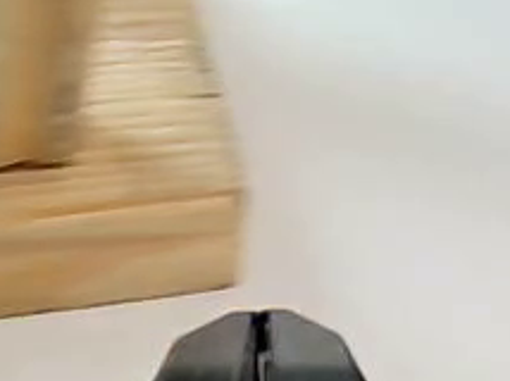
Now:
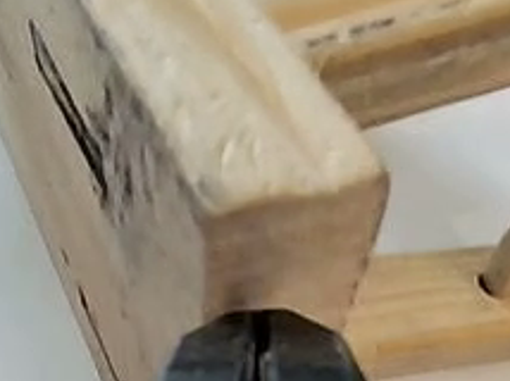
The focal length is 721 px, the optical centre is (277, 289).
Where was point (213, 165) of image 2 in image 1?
moved
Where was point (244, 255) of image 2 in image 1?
moved
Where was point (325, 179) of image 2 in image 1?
moved
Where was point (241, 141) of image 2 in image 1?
moved
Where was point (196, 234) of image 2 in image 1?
moved
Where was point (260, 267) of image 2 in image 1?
moved
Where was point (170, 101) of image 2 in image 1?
moved
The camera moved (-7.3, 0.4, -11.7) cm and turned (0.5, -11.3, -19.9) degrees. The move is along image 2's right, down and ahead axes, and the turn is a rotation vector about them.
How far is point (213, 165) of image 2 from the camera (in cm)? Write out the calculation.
In image 1: it moved, so can't triangulate
Depth by eye ≈ 8.1 cm
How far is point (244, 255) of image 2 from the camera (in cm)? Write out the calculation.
In image 1: it moved, so can't triangulate
Depth by eye ≈ 8.4 cm
